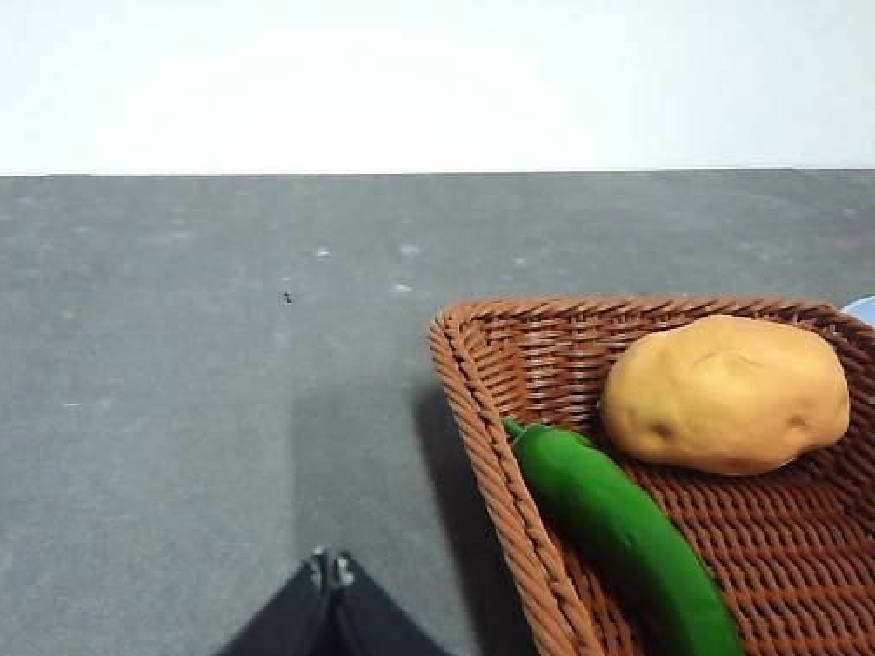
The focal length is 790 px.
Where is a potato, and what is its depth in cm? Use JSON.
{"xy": [729, 395], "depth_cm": 29.8}
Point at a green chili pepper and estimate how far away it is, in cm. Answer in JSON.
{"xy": [590, 500], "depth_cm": 27.4}
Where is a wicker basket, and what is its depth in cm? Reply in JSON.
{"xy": [783, 538], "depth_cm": 29.9}
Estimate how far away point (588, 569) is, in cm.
28.2
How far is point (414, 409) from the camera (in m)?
0.398
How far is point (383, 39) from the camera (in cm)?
69.0
